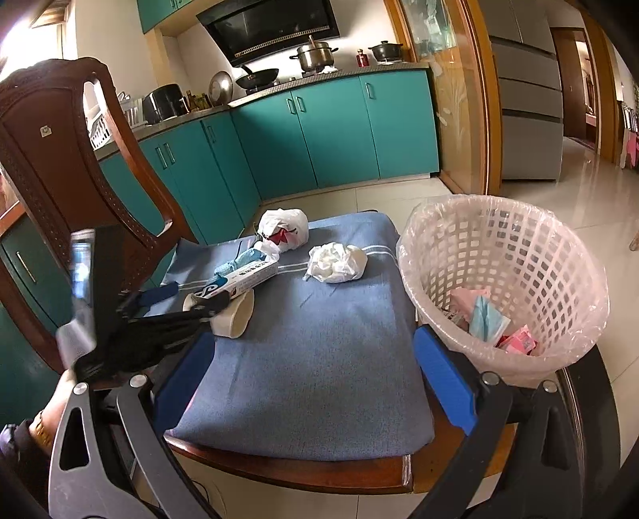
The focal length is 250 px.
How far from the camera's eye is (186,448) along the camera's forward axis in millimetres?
177

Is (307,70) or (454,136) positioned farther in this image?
(307,70)

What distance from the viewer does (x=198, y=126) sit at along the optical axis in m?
1.018

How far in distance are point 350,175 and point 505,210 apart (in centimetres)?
134.3

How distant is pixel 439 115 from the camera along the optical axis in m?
1.172

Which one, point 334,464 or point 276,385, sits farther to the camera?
point 276,385

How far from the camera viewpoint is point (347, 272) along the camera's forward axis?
295 millimetres

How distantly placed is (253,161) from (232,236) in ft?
1.900

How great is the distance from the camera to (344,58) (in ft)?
4.549

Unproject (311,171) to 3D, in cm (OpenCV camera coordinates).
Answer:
(-3.2, -58.1, 155.1)

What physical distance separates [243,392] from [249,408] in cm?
2.1

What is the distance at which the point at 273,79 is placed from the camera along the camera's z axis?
1.365 m

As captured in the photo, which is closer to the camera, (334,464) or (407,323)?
(334,464)

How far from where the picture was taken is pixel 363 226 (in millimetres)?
394

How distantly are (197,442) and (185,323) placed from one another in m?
0.137

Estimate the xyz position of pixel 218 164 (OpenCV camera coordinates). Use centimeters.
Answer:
(-53.4, -52.1, 120.3)

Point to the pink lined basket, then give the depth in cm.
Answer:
(507,288), 33.4 cm

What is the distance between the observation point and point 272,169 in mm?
1566
